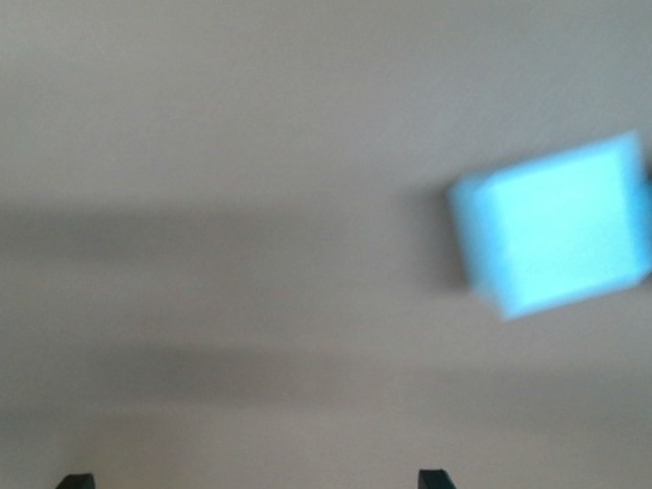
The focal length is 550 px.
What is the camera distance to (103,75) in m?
0.293

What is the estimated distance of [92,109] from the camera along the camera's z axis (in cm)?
29.5

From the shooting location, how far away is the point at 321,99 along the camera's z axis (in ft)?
0.960

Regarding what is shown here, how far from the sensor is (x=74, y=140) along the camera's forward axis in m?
0.297

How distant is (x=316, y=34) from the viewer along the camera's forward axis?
289 mm

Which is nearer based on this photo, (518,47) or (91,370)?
(518,47)

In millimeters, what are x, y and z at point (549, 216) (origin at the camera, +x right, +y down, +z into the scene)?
(96, -11, 243)

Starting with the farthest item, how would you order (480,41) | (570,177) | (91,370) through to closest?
(91,370)
(480,41)
(570,177)

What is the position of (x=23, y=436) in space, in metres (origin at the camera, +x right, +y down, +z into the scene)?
(-0.185, 0.117, 0.314)

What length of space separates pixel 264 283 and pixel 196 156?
0.258ft

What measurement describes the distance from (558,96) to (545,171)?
72mm

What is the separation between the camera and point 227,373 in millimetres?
310

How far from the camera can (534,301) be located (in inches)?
9.71

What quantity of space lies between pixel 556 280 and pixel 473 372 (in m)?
0.085

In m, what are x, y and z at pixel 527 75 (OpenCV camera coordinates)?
(0.102, -0.085, 0.290)

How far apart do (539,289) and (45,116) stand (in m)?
0.269

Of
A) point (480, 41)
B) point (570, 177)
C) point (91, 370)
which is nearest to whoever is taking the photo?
point (570, 177)

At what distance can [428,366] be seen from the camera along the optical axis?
1.008 feet

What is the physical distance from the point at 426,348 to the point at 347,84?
5.87 inches

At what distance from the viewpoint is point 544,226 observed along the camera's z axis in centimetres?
24.3

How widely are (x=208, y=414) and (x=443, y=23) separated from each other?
0.817 feet

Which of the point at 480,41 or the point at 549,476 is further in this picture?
the point at 549,476
